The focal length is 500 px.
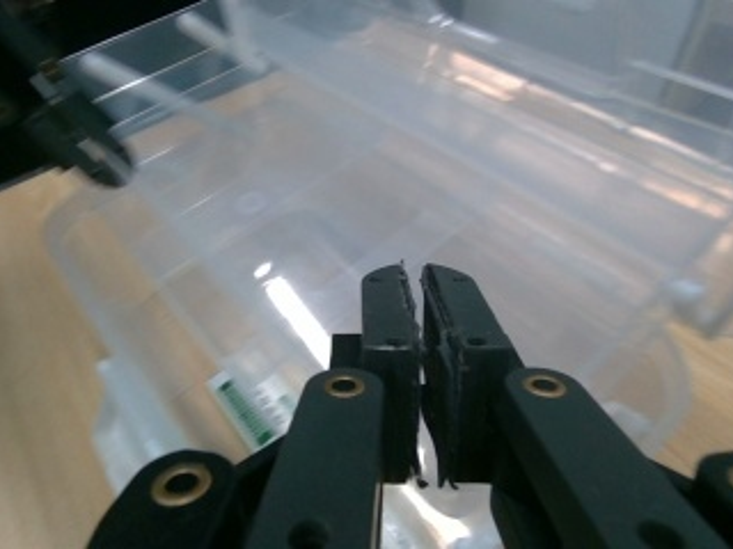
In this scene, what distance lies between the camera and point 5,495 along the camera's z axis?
29.5 cm

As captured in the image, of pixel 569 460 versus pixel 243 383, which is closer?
pixel 569 460

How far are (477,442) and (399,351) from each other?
0.02 meters

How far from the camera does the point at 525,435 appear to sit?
63 mm

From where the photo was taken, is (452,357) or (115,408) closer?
(452,357)

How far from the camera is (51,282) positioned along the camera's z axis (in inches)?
15.97

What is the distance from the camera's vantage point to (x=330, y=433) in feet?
0.20

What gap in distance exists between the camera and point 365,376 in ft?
0.24

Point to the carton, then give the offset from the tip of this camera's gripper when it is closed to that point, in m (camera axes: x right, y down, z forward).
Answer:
(253, 412), offset (-0.081, 0.081, 0.203)

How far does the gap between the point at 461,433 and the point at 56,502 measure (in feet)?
1.01

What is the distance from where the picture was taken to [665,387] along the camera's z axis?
0.30 m

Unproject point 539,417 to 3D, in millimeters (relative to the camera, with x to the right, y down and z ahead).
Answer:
(22, 18, 64)

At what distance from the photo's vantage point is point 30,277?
412 mm

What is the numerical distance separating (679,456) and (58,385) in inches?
15.50

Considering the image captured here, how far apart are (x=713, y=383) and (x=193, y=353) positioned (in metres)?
0.34

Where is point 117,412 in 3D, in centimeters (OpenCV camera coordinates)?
(-12.8, 7.1, 25.6)

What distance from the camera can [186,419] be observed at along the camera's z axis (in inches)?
12.42

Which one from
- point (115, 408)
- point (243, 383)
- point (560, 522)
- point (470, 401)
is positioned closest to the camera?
point (560, 522)
